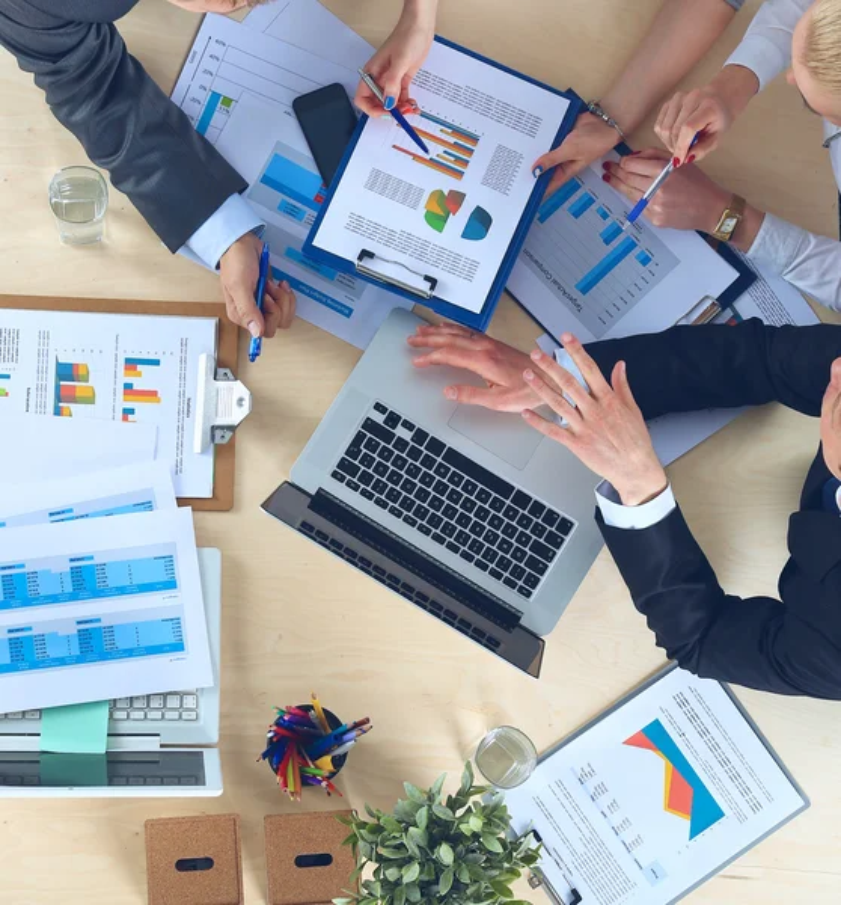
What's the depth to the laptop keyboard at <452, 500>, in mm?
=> Approx. 1648 millimetres.
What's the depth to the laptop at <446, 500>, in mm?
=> Approx. 1647 millimetres.
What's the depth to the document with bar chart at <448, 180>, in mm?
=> Approx. 1683 millimetres.
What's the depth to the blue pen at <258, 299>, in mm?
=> Approx. 1640 millimetres.
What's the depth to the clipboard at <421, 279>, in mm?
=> Approx. 1663 millimetres.
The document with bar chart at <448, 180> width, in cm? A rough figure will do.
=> Approx. 22 centimetres.
